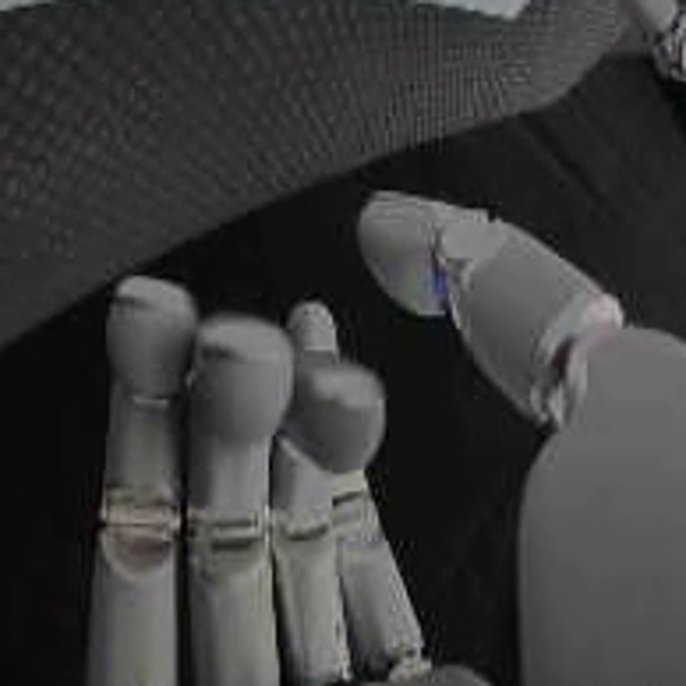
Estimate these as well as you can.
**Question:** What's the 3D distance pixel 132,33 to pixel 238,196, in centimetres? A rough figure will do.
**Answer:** That's roughly 13 centimetres.

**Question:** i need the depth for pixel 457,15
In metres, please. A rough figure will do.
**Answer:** Somewhere near 0.28 metres.

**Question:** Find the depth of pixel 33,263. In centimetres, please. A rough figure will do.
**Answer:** About 20 centimetres from the camera.

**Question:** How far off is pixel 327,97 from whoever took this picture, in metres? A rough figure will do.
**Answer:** It's about 0.27 metres away.

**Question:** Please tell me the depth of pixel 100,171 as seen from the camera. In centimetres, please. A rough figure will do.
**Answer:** It's about 19 centimetres away.

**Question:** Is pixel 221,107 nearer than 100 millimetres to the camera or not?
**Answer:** no

